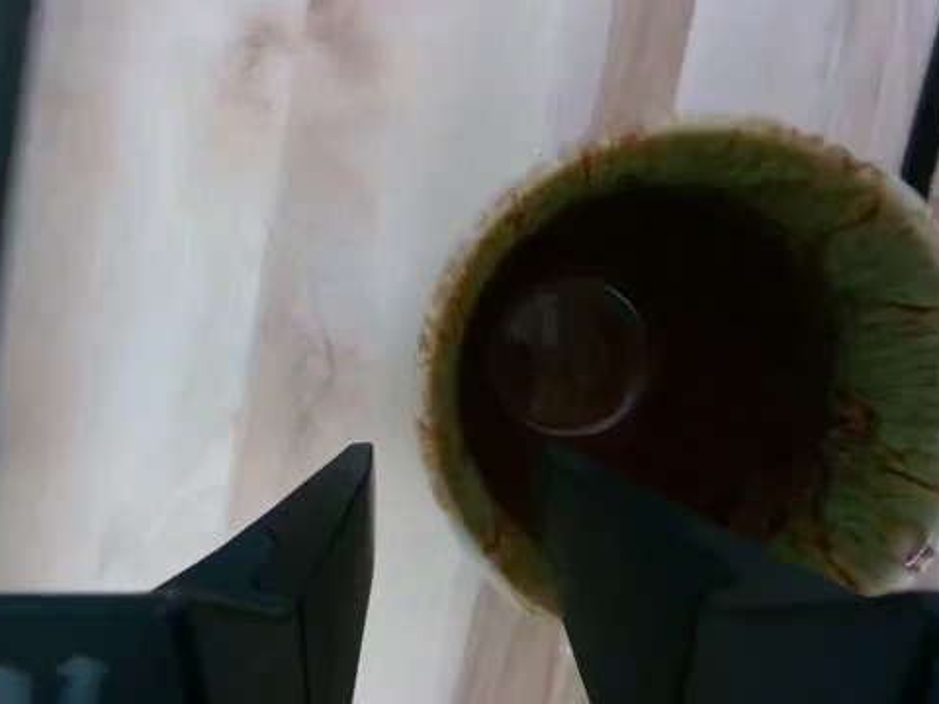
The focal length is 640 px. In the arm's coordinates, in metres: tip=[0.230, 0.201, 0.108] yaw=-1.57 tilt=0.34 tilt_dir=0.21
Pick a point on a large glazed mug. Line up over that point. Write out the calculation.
Large glazed mug: at (758, 272)
Where the gripper would land: (444, 402)
Offset right in the picture: about 0.080 m
Offset up in the picture: about 0.039 m
Picture right, in the arm's axes = (cos(yaw), sin(yaw)) = (cos(-1.57), sin(-1.57)) = (0.001, -1.000)
Picture up, in the arm's axes = (-sin(yaw), cos(yaw)) = (1.000, 0.001)
Move = offset right * picture right + offset up * picture up = 0.080 * (0.001, -1.000) + 0.039 * (1.000, 0.001) = (0.039, -0.080) m
Goal = tip + move = (0.230, 0.201) + (0.039, -0.080) = (0.269, 0.121) m
Distance to move = sqrt(0.039^2 + (-0.080)^2) = 0.089 m
Lined up already (within 0.02 m)? 0.089 >= 0.02, so no
